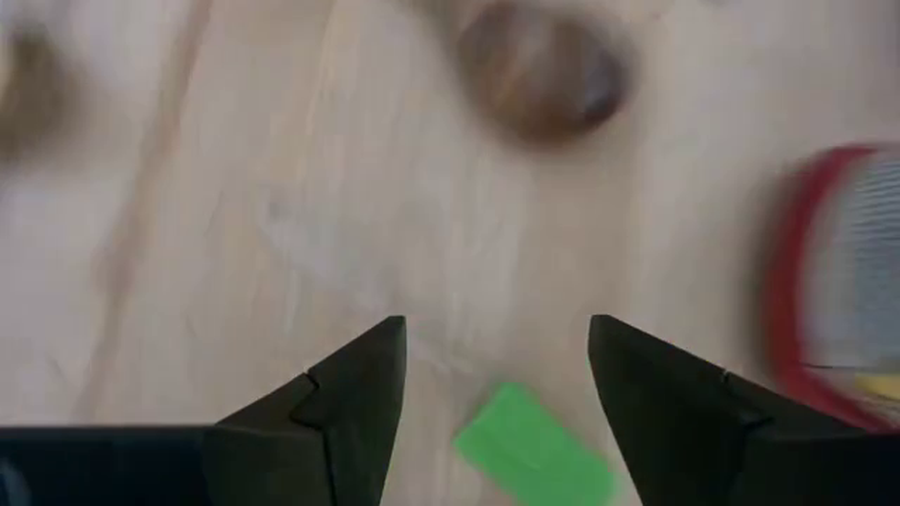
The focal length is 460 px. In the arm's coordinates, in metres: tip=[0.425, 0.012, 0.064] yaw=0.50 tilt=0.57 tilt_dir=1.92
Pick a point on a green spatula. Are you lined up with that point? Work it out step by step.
Green spatula: pixel (533, 447)
Spot straight below the gripper: (464, 340)
Offset right in the picture ≈ 0.027 m
Offset up in the picture ≈ -0.040 m
Picture right, in the arm's axes = (cos(yaw), sin(yaw)) = (cos(0.50), sin(0.50)) = (0.878, 0.479)
Picture up, in the arm's axes = (-sin(yaw), cos(yaw)) = (-0.479, 0.878)
Move = offset right × picture right + offset up × picture up = 0.027 × (0.878, 0.479) + (-0.040) × (-0.479, 0.878) = (0.043, -0.022) m
Target = tip + move = (0.425, 0.012) + (0.043, -0.022) = (0.468, -0.010) m
Length of the move = √(0.043² + (-0.022)²) = 0.048 m
Lined up (within 0.02 m)? 0.048 ≥ 0.02, so no
